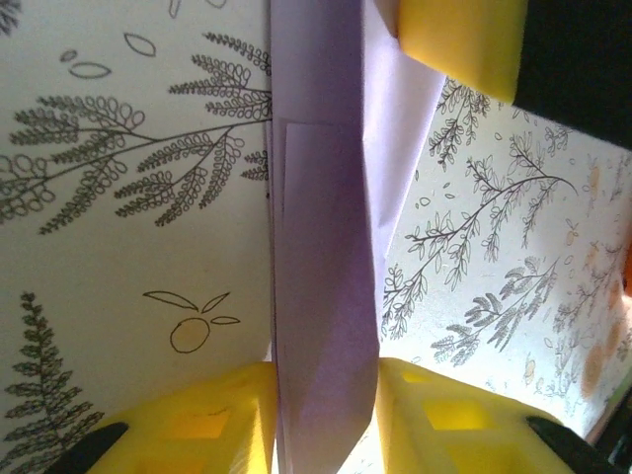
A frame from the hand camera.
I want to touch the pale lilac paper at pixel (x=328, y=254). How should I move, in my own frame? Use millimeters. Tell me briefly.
Roughly 0 mm right, 26 mm up and 16 mm forward.
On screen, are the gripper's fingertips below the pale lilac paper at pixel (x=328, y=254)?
Yes.
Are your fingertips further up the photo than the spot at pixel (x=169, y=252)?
No.
